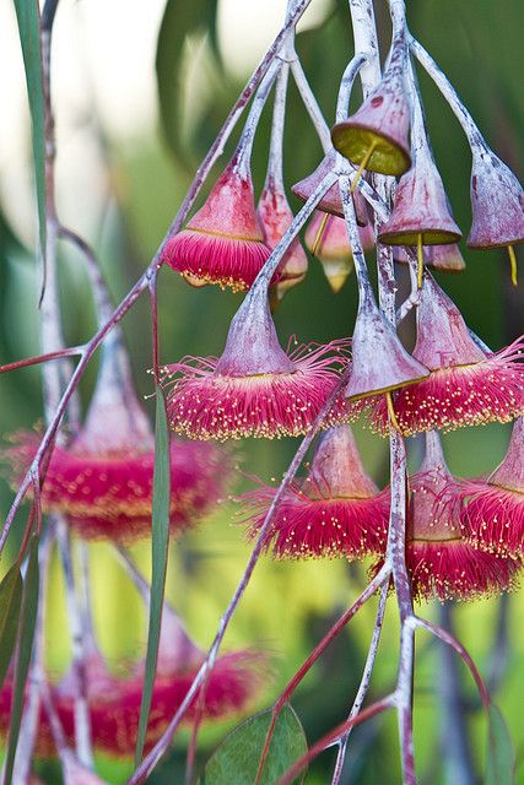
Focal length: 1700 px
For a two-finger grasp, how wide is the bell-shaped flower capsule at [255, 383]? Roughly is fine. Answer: Approx. 4 cm
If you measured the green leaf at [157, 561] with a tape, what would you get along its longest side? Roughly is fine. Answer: Approx. 8 cm
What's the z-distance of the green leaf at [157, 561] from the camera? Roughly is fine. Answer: Approx. 38 cm
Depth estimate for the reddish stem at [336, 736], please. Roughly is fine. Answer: Approx. 34 cm
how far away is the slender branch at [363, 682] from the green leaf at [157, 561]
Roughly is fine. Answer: Approx. 6 cm
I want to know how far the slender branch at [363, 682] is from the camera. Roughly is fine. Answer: Approx. 36 cm
